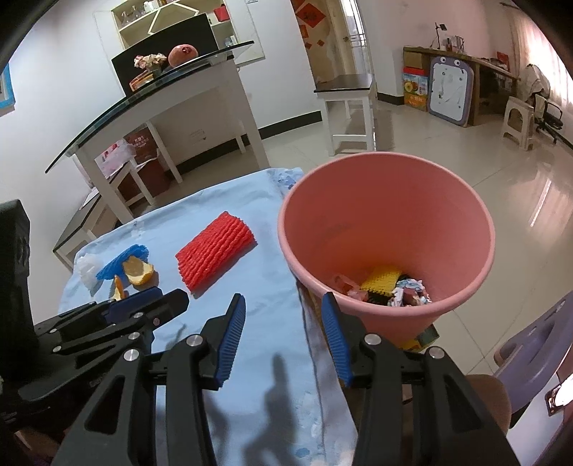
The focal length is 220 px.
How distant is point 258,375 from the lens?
139mm

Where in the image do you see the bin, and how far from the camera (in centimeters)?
(387, 200), 28.8 centimeters

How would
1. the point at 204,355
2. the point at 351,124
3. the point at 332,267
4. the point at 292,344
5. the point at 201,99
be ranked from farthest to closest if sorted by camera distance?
the point at 351,124, the point at 201,99, the point at 332,267, the point at 292,344, the point at 204,355

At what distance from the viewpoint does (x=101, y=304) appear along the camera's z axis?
12.9 centimetres

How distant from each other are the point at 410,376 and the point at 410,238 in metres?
0.29

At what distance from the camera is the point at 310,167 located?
1.30 meters

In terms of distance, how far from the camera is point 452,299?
11.3cm

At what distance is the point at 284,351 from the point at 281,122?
6.566 feet

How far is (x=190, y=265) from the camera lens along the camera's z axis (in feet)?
0.72

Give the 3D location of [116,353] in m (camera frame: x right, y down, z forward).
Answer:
(-0.074, 0.049, 0.066)

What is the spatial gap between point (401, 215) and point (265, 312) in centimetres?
24.1

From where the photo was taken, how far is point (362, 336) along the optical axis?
81mm

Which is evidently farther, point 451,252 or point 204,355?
point 451,252

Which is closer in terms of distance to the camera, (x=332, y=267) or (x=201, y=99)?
(x=332, y=267)

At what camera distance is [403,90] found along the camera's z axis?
181.2 cm

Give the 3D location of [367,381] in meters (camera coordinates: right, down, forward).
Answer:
(0.029, 0.049, 0.062)

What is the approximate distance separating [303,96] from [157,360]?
2.13 m

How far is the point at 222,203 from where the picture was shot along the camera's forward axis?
0.32m
